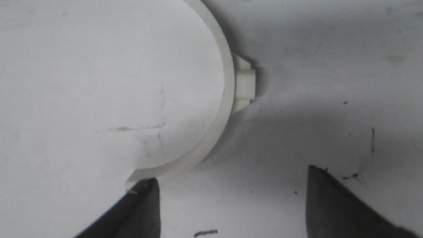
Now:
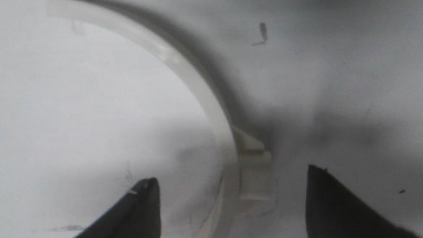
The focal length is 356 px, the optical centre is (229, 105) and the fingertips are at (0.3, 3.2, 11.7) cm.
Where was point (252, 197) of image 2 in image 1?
[243, 99]
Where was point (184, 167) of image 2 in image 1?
[200, 86]
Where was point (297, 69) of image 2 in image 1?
[271, 17]
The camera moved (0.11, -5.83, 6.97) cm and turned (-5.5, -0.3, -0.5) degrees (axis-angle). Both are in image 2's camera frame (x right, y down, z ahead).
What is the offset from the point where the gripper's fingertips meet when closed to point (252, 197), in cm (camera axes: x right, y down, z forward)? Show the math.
Match in image 1: (243, 99)
Lens distortion: small
Without the rotation = (243, 99) rotated by (5.5, 0.3, 0.5) degrees = (245, 65)
Shift in y = 65 − 197 = -132 px
Pixels from centre = 65 − 105 = -40 px
Depth = (focal length × move down − pixels from centre × move ahead) / shift = (356 × (-5.83) − (-40) × 6.97) / (-132) = (-2075.48 − (-278.8)) / (-132) = -1796.68 / (-132) = 13.6 cm
Right of the camera = (x − centre x) × depth / focal length = (252 − 229) × 13.6 / 356 = 0.9 cm
Down from the camera = (y − centre y) × depth / focal length = (197 − 105) × 13.6 / 356 = 3.5 cm
From the fingertips = (right, down, depth) − fingertips = (0.9, 3.5, 13.6) − (0.3, 3.2, 11.7) = (0.6, 0.3, 1.9) cm
Would closing now pinch that exact spot? no
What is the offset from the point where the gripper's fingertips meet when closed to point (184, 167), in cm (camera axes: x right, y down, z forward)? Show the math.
Match in image 1: (200, 86)
Lens distortion: small
Without the rotation = (200, 86) rotated by (5.5, 0.3, 0.5) degrees = (202, 51)
Shift in y = 51 − 167 = -116 px
Pixels from centre = 51 − 105 = -54 px
Depth = (focal length × move down − pixels from centre × move ahead) / shift = (356 × (-5.83) − (-54) × 6.97) / (-116) = (-2075.48 − (-376.38)) / (-116) = -1699.1 / (-116) = 14.6 cm
Right of the camera = (x − centre x) × depth / focal length = (184 − 229) × 14.6 / 356 = -1.8 cm
Down from the camera = (y − centre y) × depth / focal length = (167 − 105) × 14.6 / 356 = 2.5 cm
From the fingertips = (right, down, depth) − fingertips = (-1.8, 2.5, 14.6) − (0.3, 3.2, 11.7) = (-2.1, -0.7, 2.9) cm
Would closing now pinch that exact spot? no
